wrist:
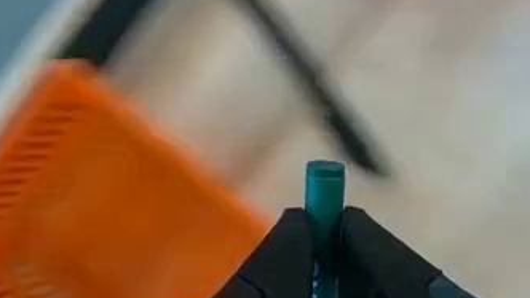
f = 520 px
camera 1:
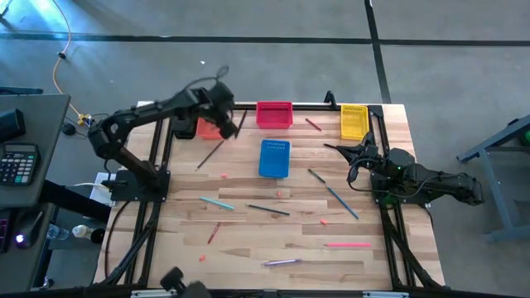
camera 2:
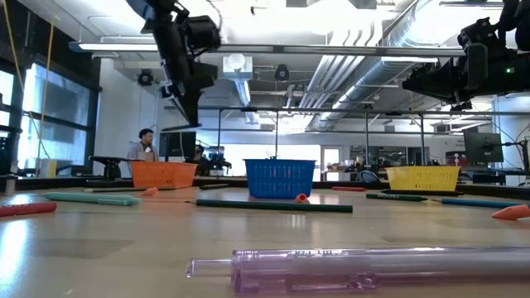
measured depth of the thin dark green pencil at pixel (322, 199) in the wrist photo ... 95 millimetres.
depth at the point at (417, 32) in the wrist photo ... 245 millimetres.
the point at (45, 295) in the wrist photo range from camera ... 258 millimetres.
